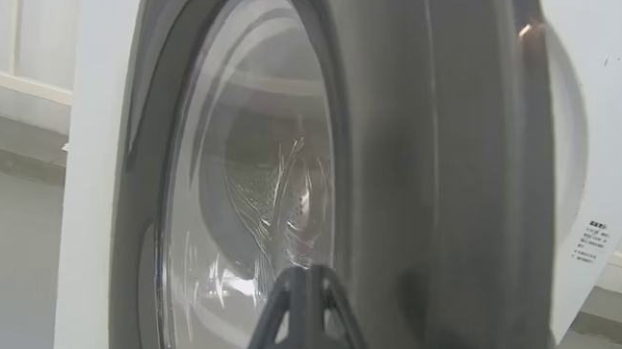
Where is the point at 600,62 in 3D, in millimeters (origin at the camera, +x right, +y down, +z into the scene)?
(276, -107, 450)

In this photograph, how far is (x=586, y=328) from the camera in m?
1.447

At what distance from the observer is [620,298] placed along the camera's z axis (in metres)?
1.586

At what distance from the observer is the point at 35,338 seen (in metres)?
0.780

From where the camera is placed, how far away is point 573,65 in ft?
1.482

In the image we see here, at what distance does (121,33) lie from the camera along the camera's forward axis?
440 millimetres

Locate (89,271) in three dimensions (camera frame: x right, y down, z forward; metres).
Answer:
(-0.256, 0.113, 0.532)

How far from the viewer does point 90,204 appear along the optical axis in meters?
0.506

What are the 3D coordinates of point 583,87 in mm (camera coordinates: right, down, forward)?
(263, -84, 457)

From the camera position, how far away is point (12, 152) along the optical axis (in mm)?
1174

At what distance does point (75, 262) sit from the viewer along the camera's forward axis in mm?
529

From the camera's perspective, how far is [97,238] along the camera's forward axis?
0.517 metres
